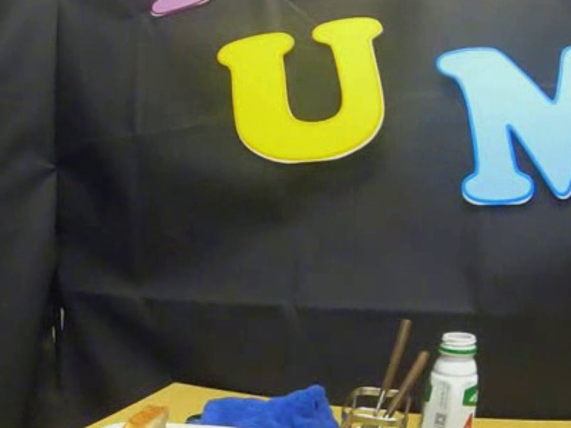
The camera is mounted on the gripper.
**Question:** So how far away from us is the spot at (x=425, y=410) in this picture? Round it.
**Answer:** 45 centimetres.

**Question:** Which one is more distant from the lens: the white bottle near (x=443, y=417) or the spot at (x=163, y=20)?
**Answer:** The spot at (x=163, y=20).

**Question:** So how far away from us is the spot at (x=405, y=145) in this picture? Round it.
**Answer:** 76 centimetres.

